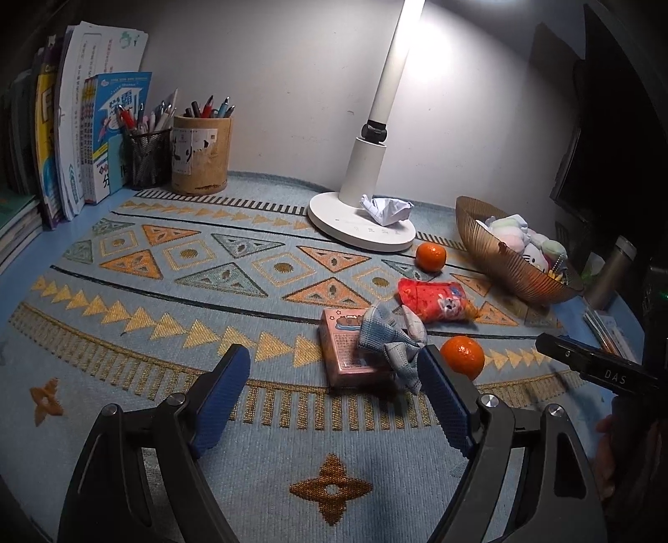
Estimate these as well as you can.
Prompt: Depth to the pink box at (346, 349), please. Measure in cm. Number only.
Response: 16.3

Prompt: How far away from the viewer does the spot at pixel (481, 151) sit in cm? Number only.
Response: 38.5

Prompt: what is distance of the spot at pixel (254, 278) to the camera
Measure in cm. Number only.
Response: 22.8

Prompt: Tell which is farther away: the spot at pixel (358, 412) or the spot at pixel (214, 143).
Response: spot at pixel (214, 143)

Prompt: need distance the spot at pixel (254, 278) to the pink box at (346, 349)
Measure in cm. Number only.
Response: 11.3

